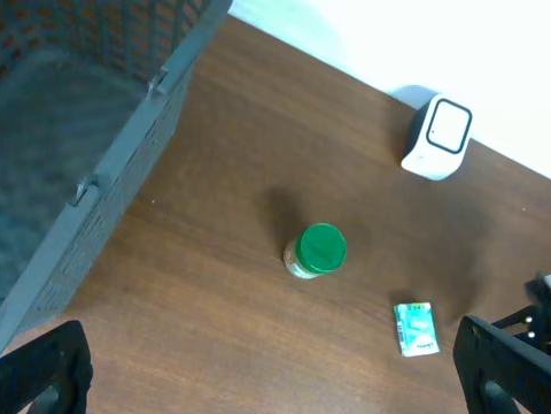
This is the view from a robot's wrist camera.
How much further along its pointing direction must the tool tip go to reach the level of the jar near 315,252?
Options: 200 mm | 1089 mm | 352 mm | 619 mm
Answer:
352 mm
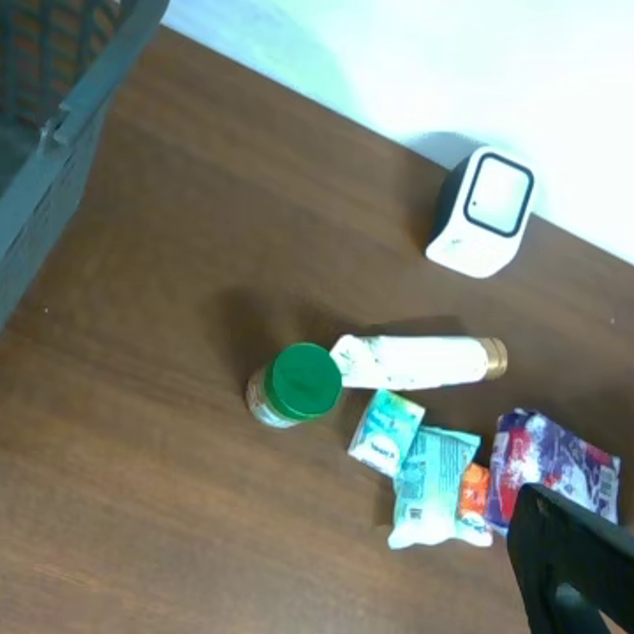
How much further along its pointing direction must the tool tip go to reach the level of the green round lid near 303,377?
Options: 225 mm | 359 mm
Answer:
359 mm
